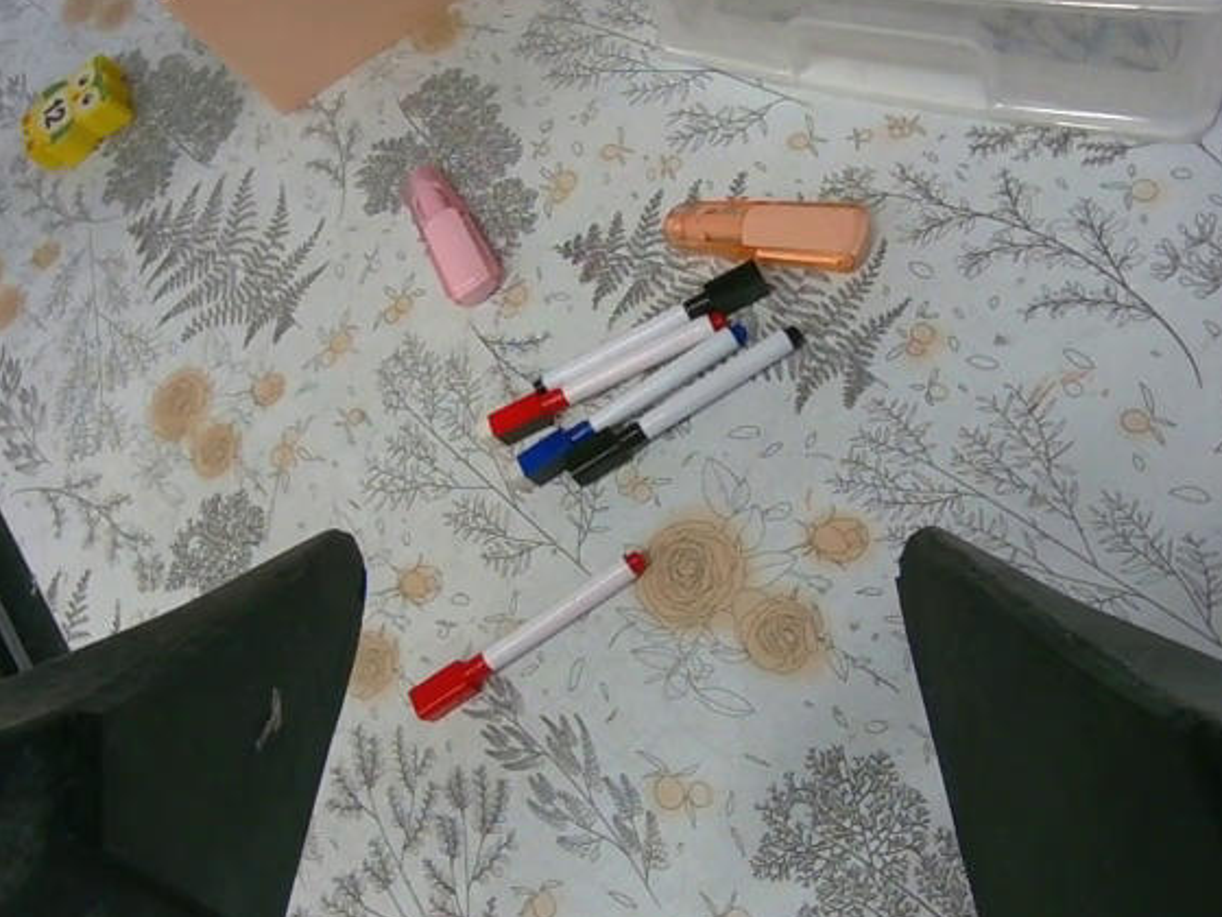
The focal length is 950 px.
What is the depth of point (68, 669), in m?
0.091
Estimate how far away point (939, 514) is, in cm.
32.8
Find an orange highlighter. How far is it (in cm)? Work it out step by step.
Location: (771, 232)
Opposite edges: (664, 222), (866, 239)
Span in pixels = √((866 - 664)² + (239 - 222)²) = 203 px
Real span ≈ 8.5 cm
Depth = focal length · real span / span in pixels = 950 · 8.5 / 203 = 39.8 cm
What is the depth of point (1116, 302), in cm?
33.1
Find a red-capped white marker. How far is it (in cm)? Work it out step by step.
Location: (454, 684)
Opposite edges: (414, 710), (646, 565)
Span in pixels = √((646 - 414)² + (710 - 565)²) = 274 px
Real span ≈ 10.5 cm
Depth = focal length · real span / span in pixels = 950 · 10.5 / 274 = 36.4 cm
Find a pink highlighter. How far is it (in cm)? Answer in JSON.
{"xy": [461, 258], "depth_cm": 42.7}
